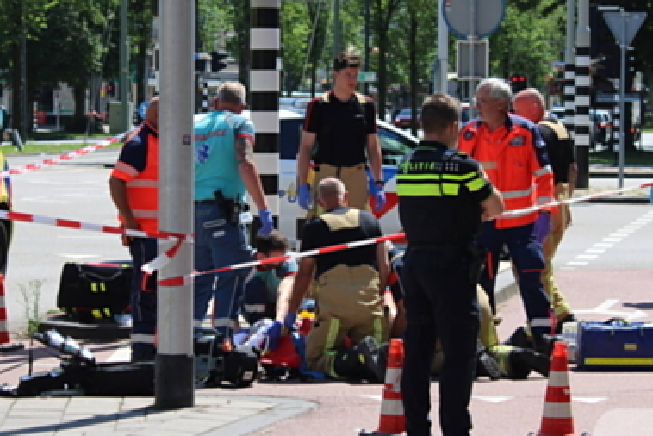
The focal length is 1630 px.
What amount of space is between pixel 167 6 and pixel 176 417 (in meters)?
2.31

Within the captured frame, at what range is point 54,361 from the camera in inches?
458

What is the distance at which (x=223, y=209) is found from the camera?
36.5ft

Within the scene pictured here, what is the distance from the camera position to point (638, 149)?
61.4 m

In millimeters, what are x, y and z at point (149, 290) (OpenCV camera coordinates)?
(-1058, 432, 9713)

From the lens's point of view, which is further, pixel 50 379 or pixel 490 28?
pixel 490 28

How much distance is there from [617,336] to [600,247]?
1006 centimetres

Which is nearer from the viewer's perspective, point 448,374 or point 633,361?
point 448,374

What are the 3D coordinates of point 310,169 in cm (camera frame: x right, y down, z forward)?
(-12, -36, 1235)

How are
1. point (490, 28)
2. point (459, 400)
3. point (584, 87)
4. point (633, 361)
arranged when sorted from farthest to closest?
point (584, 87), point (490, 28), point (633, 361), point (459, 400)

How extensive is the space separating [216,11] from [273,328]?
6837cm

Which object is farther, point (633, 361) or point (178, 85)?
point (633, 361)

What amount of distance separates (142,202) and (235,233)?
690 mm

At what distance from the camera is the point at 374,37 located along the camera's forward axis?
70432 mm

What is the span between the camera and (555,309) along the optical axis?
1264 centimetres

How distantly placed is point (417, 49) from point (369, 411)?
62722 millimetres

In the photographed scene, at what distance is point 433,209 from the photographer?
7667 millimetres

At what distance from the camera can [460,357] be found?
7.74m

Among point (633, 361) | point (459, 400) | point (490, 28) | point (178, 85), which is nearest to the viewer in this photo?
point (459, 400)

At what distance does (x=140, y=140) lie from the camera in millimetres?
10805

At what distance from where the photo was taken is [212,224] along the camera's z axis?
1114 centimetres

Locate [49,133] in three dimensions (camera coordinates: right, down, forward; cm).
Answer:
(-1313, -399, 7680)

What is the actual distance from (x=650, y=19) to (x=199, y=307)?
43.5 metres
